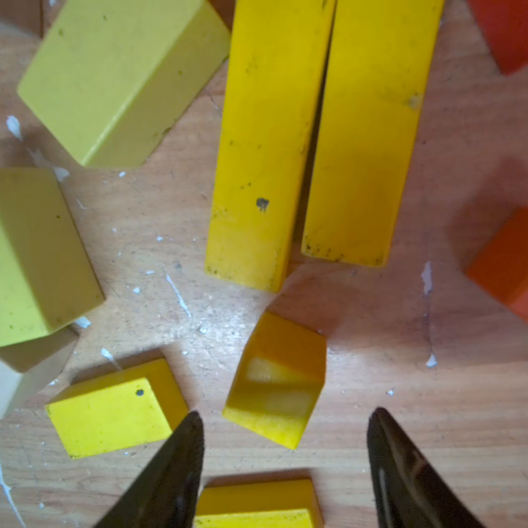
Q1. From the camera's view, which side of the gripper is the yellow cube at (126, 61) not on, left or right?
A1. right

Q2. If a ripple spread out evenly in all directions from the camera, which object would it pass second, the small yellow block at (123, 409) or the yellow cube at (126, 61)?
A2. the small yellow block

